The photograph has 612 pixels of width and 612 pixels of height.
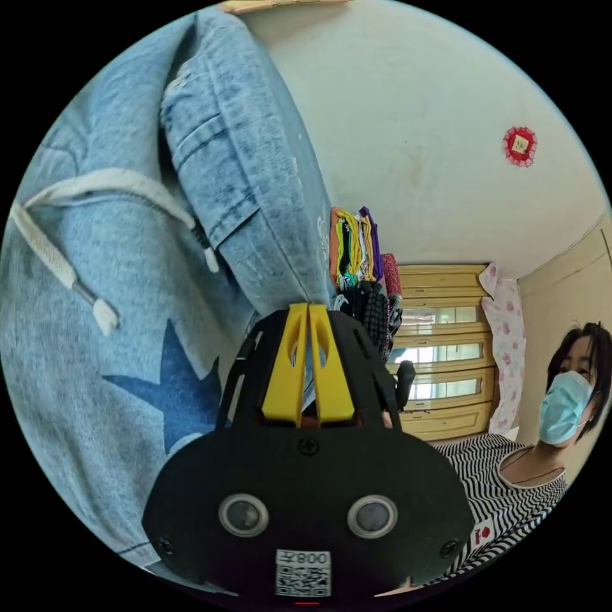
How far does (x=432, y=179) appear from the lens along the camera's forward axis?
0.655 m

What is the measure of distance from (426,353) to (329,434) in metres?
1.959

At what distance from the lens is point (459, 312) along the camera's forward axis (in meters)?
1.460

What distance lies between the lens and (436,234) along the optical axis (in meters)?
1.123

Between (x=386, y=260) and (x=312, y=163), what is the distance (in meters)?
0.939

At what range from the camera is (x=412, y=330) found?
5.267 ft

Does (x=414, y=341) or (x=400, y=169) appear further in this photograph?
(x=414, y=341)

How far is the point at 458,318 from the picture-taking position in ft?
4.776

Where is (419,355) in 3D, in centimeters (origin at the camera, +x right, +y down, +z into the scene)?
(112.7, 45.2, 157.6)

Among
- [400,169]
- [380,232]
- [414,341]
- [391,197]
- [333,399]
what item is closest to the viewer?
[333,399]

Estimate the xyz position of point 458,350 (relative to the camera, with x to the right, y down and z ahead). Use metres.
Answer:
(1.545, 0.414, 1.429)

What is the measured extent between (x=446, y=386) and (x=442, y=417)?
342 millimetres

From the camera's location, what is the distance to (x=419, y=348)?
1.586 metres

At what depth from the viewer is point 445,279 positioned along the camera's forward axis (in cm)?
153.1

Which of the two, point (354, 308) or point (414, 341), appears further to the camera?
point (414, 341)

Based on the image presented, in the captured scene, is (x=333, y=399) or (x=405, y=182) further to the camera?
(x=405, y=182)

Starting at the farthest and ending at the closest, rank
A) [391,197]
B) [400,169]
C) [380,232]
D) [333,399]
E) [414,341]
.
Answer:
[414,341]
[380,232]
[391,197]
[400,169]
[333,399]

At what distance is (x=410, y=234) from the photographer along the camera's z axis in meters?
1.188

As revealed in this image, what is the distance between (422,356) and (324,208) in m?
1.645

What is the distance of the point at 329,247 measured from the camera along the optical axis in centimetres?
86.5

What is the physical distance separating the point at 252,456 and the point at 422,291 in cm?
196.8

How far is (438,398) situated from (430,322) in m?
0.815

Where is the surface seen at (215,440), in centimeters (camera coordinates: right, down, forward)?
(-3.1, 4.4, 4.6)
